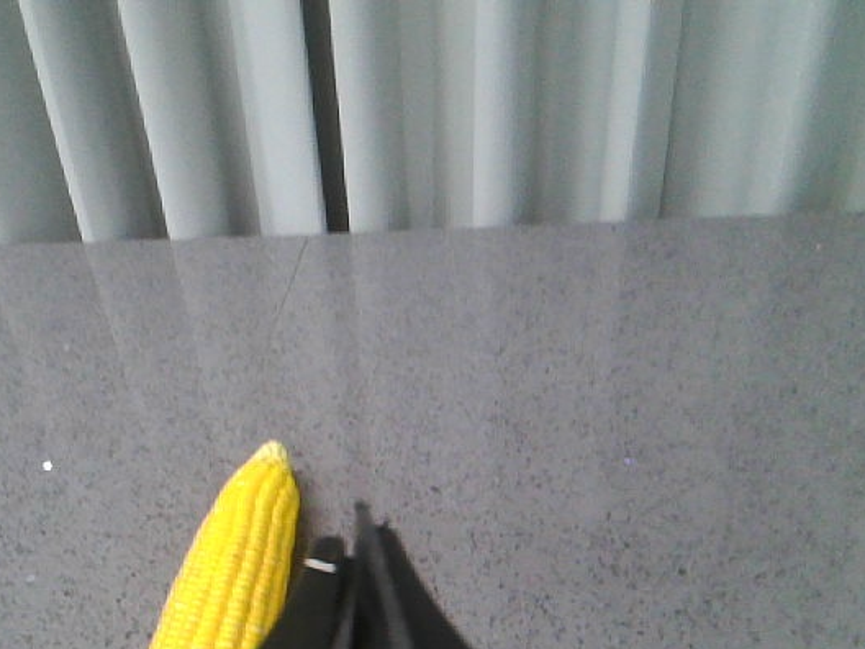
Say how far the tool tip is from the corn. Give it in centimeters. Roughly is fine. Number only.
22
